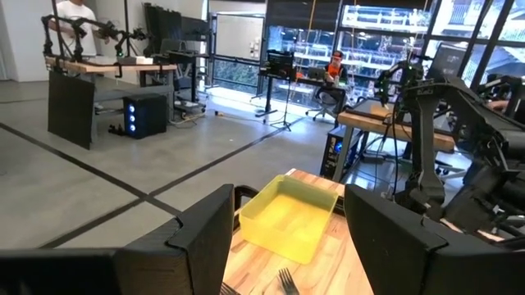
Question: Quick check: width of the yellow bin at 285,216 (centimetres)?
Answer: approx. 20.2 cm

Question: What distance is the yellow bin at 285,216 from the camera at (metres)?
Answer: approx. 0.714 m

